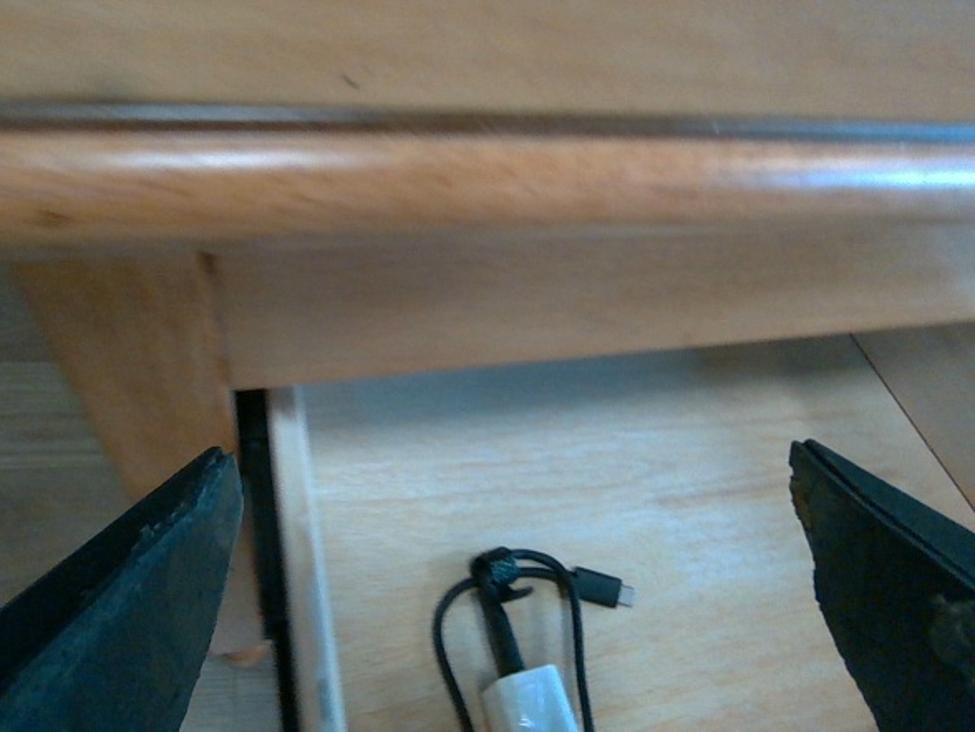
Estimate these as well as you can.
Q1. What lateral correction lines the TCP up with the charger at [538, 702] (mm)? Positive means right.
A1. +24

Q2. In image space from the wrist cam, does the gripper go up or down toward the charger at [538, 702]?
A2. down

Q3. From the fingertips, how far forward (along the gripper axis) is the charger at [538, 702] (mm)?
A3. 63

